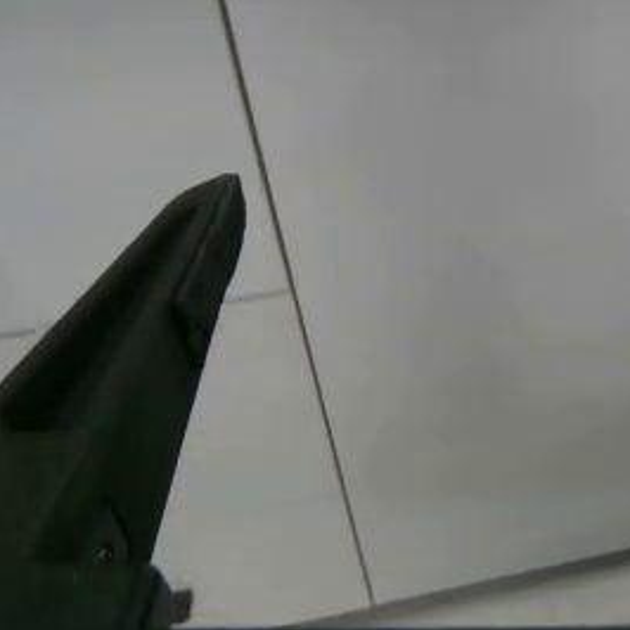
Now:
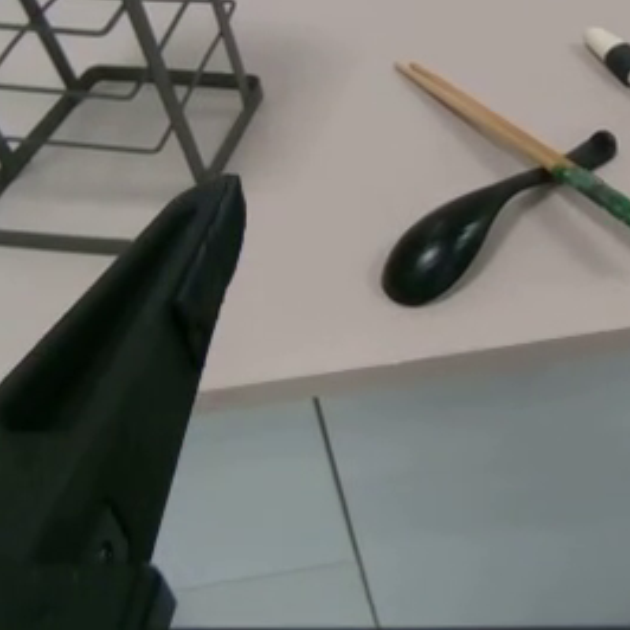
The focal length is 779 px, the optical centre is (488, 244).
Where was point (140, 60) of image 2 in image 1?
out of view
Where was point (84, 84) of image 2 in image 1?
out of view
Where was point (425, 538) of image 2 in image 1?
[374, 241]
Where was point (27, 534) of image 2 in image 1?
on the gripper
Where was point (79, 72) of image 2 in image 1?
out of view
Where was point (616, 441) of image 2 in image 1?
[615, 65]
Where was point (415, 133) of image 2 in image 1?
out of view
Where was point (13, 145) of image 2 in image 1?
out of view
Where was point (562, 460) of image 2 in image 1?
[545, 95]
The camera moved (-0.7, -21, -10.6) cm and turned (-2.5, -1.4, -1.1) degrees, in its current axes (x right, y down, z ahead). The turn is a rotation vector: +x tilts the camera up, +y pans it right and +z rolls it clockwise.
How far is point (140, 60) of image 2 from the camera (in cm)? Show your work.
In image 1: out of view, so can't triangulate
Estimated depth ≈ 52.1 cm
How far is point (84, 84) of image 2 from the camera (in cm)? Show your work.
In image 1: out of view, so can't triangulate
Estimated depth ≈ 49.5 cm
